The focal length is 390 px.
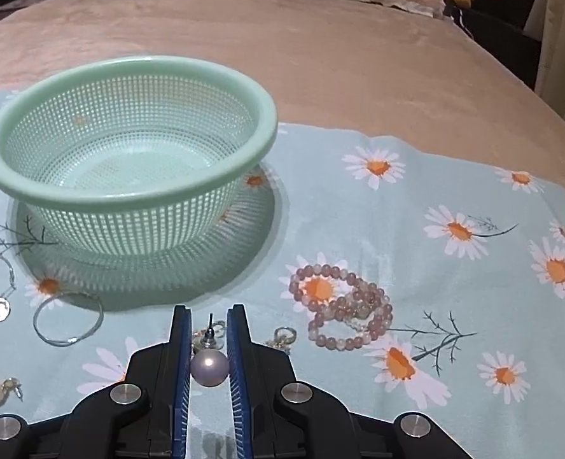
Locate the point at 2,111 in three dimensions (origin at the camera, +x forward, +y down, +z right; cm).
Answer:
(23.0, -9.1, -20.6)

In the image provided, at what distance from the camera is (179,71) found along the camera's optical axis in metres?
0.320

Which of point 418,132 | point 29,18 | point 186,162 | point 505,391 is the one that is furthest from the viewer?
point 29,18

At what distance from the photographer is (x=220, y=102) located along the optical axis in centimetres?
31.7

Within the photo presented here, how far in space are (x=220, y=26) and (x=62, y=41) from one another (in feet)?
1.023

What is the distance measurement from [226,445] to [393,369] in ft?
0.343

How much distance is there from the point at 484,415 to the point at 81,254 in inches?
11.10

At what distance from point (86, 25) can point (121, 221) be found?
72.6cm

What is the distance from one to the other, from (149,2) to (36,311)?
0.957m

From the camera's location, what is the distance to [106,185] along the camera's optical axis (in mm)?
294

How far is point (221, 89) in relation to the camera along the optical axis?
0.312 m

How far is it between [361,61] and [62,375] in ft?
1.998

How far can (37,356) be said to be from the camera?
18.1 cm

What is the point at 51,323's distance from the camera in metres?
0.200

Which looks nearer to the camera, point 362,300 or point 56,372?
point 56,372

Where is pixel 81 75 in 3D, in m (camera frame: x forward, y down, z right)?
(0.292, -0.137, -0.171)

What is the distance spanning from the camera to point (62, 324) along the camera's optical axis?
0.661ft

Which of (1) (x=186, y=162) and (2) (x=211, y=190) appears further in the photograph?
(1) (x=186, y=162)

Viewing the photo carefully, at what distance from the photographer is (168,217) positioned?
0.713ft

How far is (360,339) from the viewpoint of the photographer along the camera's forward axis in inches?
9.05

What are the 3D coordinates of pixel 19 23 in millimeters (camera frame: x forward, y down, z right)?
(761, -559, -668)

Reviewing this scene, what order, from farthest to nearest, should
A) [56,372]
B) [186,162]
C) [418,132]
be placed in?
1. [418,132]
2. [186,162]
3. [56,372]

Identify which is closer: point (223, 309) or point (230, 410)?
point (230, 410)
